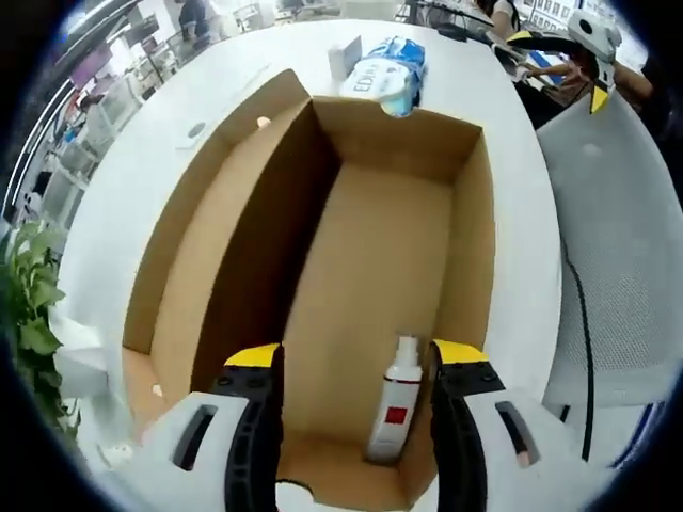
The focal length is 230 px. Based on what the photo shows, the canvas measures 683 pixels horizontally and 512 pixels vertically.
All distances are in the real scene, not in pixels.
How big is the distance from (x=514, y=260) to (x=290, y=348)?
0.244 metres

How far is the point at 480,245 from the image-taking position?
0.434 ft

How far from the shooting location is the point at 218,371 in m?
0.115

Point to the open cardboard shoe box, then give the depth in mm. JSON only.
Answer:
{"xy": [364, 245], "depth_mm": 210}

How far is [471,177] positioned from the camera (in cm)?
17.1

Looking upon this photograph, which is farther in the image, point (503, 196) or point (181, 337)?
point (503, 196)

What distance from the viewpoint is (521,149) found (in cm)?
25.3

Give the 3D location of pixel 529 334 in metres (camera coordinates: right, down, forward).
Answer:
(0.191, 0.094, 0.173)

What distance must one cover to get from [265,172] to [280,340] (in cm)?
14.1

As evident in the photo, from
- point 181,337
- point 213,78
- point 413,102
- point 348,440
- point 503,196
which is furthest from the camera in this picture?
point 213,78

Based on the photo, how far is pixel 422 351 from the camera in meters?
0.175

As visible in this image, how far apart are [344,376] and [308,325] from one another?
54mm

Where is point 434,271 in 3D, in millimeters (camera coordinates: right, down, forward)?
(77, 22, 199)

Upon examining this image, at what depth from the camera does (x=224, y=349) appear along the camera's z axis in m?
0.123

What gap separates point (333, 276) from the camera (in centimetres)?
20.2

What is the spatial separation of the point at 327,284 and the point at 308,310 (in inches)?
1.14

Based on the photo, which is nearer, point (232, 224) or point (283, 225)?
point (232, 224)

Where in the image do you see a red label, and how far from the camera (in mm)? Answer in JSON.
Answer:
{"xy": [392, 411], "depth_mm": 136}

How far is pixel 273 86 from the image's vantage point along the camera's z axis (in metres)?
0.164
